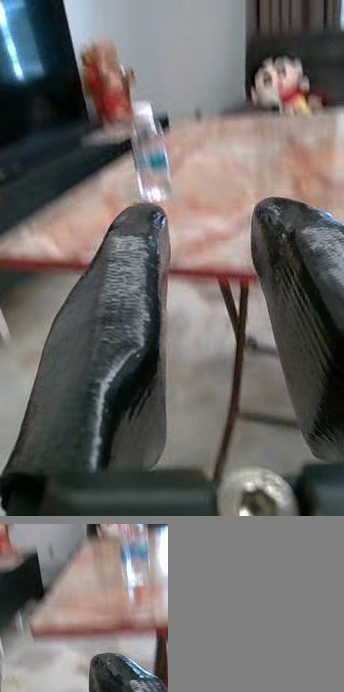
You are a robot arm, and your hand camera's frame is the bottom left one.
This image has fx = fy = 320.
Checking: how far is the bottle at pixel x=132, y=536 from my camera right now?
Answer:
About 62.9 centimeters
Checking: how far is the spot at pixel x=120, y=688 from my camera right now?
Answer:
About 7.5 centimeters
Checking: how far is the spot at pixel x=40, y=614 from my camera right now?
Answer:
About 51.8 centimeters
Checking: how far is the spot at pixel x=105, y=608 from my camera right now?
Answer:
About 51.4 centimeters
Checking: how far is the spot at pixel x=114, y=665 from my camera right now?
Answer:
About 8.6 centimeters
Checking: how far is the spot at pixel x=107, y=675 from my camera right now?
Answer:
About 8.3 centimeters
